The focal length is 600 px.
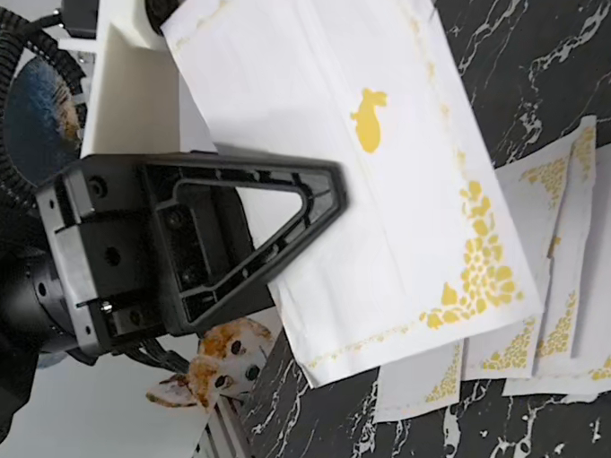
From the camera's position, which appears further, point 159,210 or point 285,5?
point 159,210

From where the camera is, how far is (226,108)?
9.04 inches

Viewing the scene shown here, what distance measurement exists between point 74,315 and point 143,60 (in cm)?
9.5

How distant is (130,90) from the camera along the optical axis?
0.808 feet

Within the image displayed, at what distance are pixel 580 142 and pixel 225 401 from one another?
0.53 m

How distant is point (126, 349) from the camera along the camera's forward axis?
21.9 centimetres

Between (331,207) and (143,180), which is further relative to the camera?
(143,180)

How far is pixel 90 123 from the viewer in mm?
240

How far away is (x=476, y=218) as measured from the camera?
0.17 m

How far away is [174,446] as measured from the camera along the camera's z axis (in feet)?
2.52

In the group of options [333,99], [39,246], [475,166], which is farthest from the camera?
[39,246]

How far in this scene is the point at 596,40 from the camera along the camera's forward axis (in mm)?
423

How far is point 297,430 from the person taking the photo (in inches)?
22.43

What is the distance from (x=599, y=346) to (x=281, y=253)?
7.56 inches

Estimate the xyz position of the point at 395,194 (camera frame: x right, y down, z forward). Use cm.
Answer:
(2.8, -0.8, 19.0)

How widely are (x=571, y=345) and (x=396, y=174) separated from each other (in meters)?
0.19

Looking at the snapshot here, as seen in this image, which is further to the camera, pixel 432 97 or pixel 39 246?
pixel 39 246

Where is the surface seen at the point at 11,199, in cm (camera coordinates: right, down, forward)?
(-12.7, -0.9, 27.3)

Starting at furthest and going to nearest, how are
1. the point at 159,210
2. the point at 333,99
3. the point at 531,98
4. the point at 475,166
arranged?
the point at 531,98 → the point at 159,210 → the point at 333,99 → the point at 475,166

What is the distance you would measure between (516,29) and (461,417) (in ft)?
0.98

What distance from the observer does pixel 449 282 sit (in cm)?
17.9

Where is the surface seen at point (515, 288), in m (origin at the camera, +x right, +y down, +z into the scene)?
(0.059, 0.016, 0.166)

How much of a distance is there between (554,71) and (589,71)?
0.122ft
